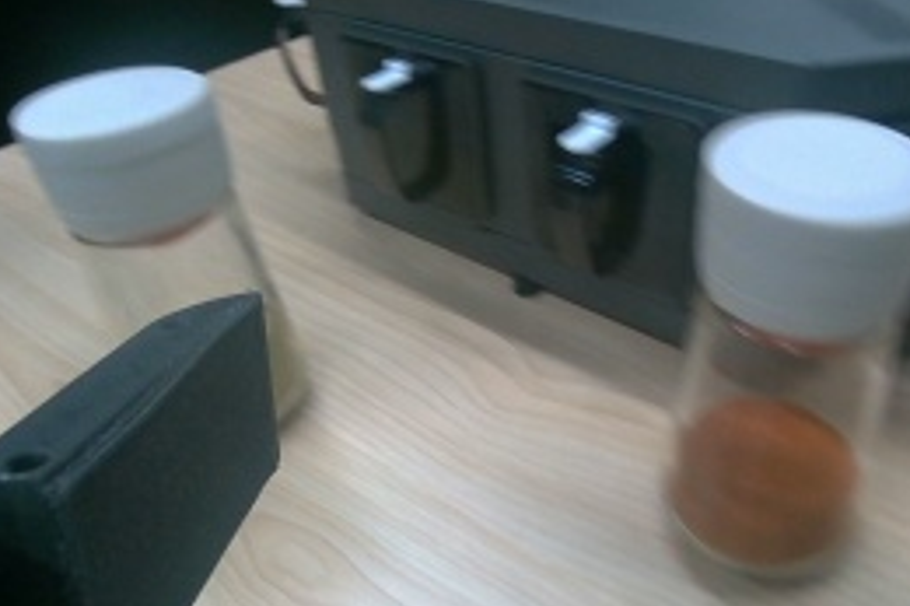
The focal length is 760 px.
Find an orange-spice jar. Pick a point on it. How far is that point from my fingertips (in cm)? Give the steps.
Where the fingertips would meet: at (615, 314), depth ≈ 11.2 cm
Orange-spice jar: at (827, 190), depth ≈ 18.9 cm
Forward = object depth − fingertip depth = 18.9 − 11.2 = 7.7 cm
Right of the fingertips ≈ 5.9 cm
Down from the fingertips ≈ -2.6 cm
Straight-line distance = √(forward² + right² + down²) = √(7.7² + 5.9² + (-2.6)²) = 10.0 cm
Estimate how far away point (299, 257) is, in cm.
43.9
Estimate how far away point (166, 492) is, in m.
0.071
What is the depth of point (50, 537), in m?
0.058
